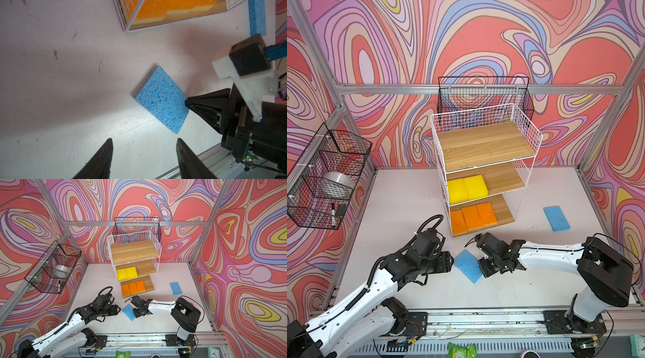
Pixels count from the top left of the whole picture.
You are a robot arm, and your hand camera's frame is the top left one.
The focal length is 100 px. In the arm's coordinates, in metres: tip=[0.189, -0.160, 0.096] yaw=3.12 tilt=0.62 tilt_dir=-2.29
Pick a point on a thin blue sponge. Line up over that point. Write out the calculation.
Thin blue sponge: pixel (163, 99)
Going straight down, the gripper lands at: (122, 118)
Gap right in the image ≈ 0.075 m
Gap up in the image ≈ 0.030 m
Image right, in the arm's axes = (cos(yaw), sin(yaw)) = (cos(3.12), sin(3.12)) = (-1.000, 0.022)
Image up, in the arm's axes = (-sin(yaw), cos(yaw)) = (-0.022, -1.000)
Move = gap right * image right + gap up * image up = 0.075 * (-1.000, 0.022) + 0.030 * (-0.022, -1.000) = (-0.076, -0.028) m
Goal = tip + move = (0.189, -0.160) + (-0.076, -0.028) = (0.113, -0.188) m
Distance to move = sqrt((-0.076)^2 + (-0.028)^2) = 0.081 m
Lined up before moving (within 0.02 m)? 0.081 >= 0.02, so no
